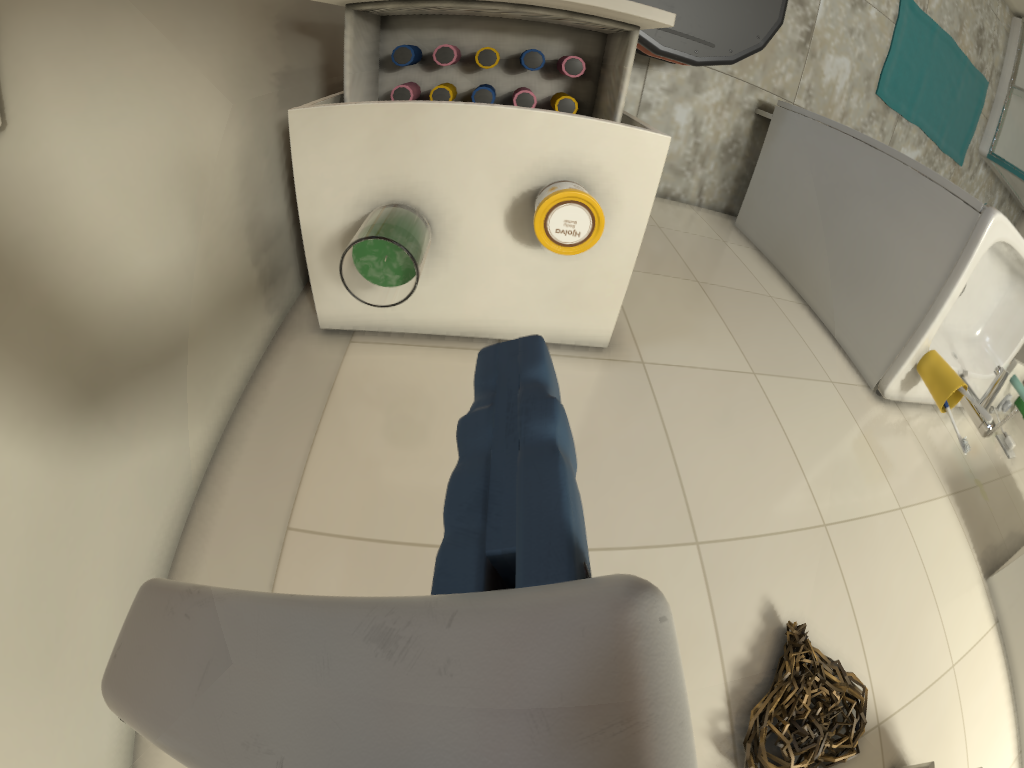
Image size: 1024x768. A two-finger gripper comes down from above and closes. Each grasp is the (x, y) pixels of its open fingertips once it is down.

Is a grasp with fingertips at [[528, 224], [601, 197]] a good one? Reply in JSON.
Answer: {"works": true}

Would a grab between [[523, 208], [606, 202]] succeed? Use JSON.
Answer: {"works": true}

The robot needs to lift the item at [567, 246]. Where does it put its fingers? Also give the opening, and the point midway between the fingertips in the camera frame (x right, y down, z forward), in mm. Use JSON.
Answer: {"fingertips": [[524, 225], [606, 199]], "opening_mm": 90, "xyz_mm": [55, -178, 399]}

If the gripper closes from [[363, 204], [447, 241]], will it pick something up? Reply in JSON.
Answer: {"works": false, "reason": "slips"}

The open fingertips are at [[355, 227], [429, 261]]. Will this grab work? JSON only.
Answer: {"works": true}

